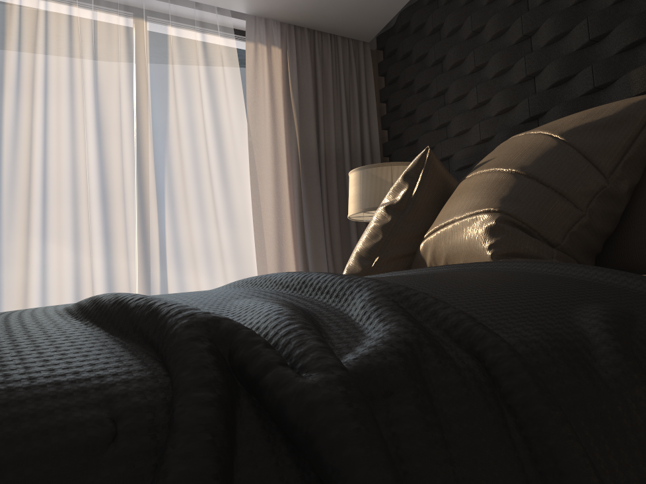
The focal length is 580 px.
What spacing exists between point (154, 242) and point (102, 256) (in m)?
0.28

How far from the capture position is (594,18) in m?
2.22

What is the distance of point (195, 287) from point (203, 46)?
153 centimetres

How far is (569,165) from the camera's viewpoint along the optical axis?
3.83 feet

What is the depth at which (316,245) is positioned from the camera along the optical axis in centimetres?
387

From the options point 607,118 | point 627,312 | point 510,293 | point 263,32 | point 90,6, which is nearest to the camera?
point 627,312

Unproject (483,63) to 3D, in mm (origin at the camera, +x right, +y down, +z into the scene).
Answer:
(844, -937, 2972)

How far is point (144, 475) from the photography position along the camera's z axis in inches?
9.6

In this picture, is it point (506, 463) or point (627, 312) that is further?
point (627, 312)

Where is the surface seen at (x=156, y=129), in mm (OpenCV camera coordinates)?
(-990, -673, 3584)

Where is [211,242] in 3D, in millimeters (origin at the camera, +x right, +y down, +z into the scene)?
(-673, 3, 3610)

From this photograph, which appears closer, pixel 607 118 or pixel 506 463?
pixel 506 463

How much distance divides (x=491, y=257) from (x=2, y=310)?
9.02ft

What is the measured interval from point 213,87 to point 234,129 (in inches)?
11.2

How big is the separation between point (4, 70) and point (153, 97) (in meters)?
0.75

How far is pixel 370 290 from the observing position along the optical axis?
1.33ft

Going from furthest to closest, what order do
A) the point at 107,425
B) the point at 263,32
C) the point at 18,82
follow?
the point at 263,32
the point at 18,82
the point at 107,425

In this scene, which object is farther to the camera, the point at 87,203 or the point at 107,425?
the point at 87,203

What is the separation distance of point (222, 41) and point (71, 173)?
129 cm

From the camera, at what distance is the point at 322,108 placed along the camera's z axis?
4.04m

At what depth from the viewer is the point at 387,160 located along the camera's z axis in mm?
4259

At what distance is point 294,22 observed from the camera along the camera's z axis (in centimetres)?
398

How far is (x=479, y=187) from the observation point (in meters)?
1.28
